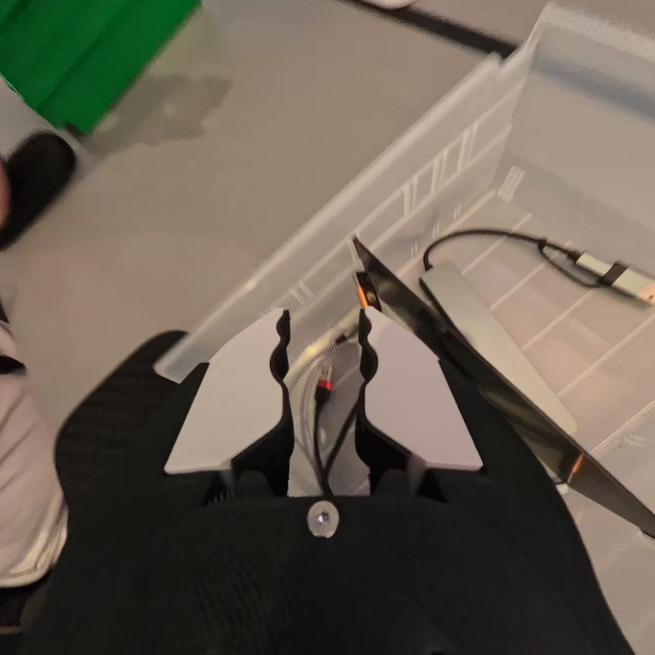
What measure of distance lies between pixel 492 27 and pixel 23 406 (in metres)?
0.677

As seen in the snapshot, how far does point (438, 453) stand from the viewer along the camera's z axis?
65 millimetres

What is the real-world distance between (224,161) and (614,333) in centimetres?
39.6

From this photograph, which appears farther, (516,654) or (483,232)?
(483,232)

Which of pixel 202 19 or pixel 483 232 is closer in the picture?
pixel 483 232

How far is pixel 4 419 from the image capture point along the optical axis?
0.328m

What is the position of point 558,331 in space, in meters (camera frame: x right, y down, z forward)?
(0.163, 0.003, 0.194)

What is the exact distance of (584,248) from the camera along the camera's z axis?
0.665 feet

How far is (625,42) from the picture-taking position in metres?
0.125

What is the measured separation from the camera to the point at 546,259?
0.676 feet

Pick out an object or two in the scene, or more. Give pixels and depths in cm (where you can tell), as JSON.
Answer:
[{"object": "black cable", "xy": [487, 231]}, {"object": "silver hub", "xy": [492, 340], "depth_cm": 19.4}, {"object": "translucent whitish bin", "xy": [443, 148], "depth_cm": 16.2}, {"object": "green box", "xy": [81, 53], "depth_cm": 35.1}, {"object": "clear bin", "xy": [407, 170]}]

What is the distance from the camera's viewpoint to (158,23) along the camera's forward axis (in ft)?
1.275

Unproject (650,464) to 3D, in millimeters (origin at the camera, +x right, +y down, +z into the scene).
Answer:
(195, 83, 166)

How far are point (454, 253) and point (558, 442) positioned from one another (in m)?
0.149

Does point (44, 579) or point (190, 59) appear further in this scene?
point (44, 579)

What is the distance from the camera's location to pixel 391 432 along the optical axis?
2.76 inches

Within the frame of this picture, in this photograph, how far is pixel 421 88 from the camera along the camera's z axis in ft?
0.894

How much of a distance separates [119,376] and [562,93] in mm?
393
